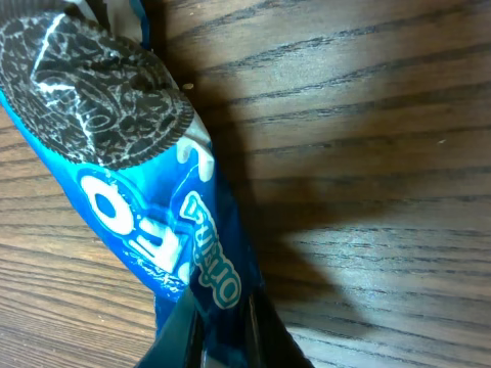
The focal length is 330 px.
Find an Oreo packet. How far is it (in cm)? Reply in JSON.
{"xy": [102, 113], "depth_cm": 7.0}
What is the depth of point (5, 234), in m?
0.166
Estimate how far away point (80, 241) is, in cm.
14.6
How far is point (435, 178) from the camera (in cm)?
8.3
